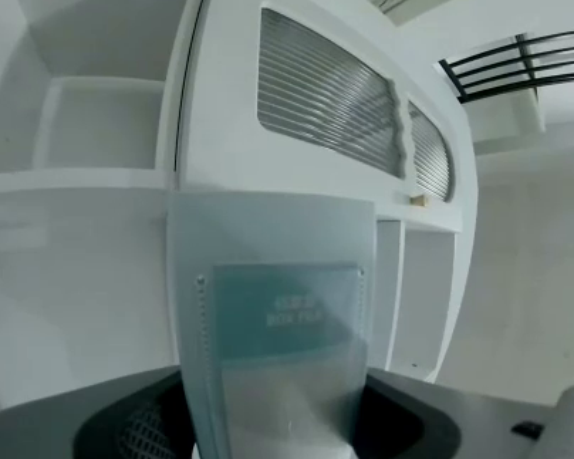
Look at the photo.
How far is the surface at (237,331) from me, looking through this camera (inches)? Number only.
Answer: 2.0
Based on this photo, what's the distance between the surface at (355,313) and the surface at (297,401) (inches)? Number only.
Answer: 1.3
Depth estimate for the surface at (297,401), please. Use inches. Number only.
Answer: 2.1
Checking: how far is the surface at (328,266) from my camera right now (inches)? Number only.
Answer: 2.4
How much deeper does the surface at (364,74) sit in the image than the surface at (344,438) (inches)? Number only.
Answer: 10.0
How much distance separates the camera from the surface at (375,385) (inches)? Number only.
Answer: 2.3
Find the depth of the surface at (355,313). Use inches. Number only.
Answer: 2.4
